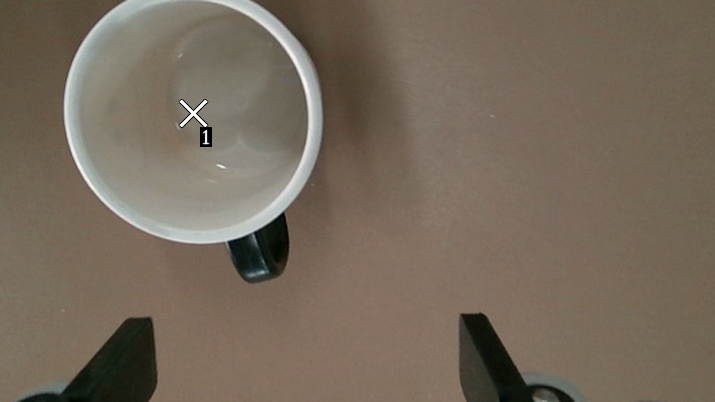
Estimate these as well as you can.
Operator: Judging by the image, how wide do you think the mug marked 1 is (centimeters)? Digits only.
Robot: 9.6
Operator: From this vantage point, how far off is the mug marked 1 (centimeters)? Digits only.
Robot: 27.4
